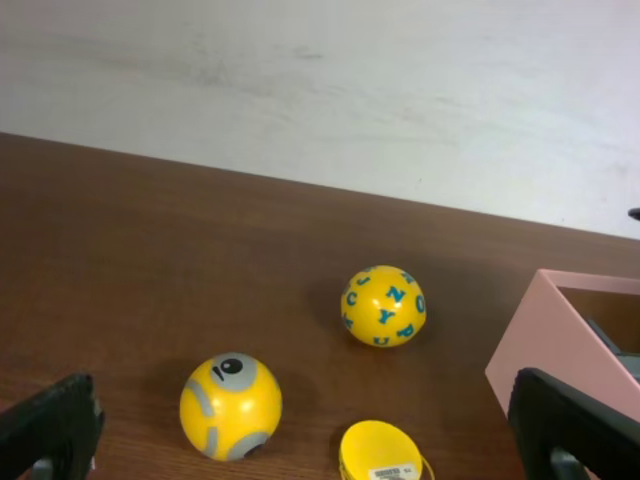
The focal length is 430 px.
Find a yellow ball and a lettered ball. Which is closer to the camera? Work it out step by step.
Yellow ball: at (232, 392), depth ≈ 22.7 cm
Lettered ball: at (383, 304), depth ≈ 31.9 cm
Comparison: 22.7 < 31.9
Closer: yellow ball
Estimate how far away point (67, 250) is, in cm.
40.4
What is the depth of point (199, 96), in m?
0.573
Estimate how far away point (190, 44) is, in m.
0.544
